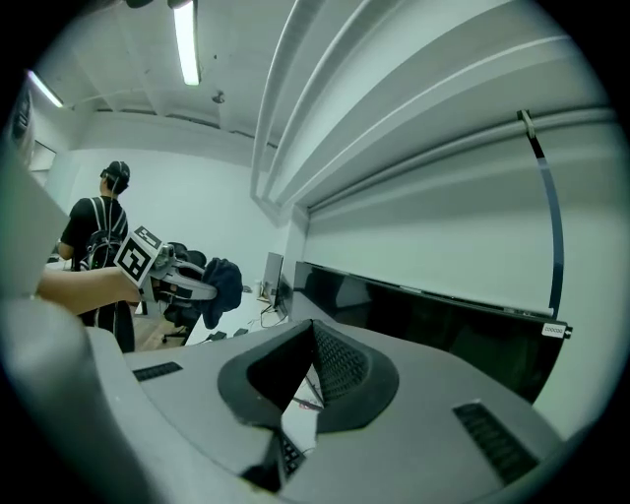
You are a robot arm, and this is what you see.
(1) Quick sanity check: the cloth at (219, 281) more than 200 millimetres out from the camera? Write 1 for yes and 0 for no.
Solution: 1
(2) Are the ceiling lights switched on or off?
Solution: On
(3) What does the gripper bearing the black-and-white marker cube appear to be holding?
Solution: A dark blue fabric item
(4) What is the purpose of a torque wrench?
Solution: A torque wrench tightens a fastener to a specified torque.
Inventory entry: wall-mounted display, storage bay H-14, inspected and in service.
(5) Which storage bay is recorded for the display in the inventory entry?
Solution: Bay H-14
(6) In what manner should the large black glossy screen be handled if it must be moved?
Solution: Carefully
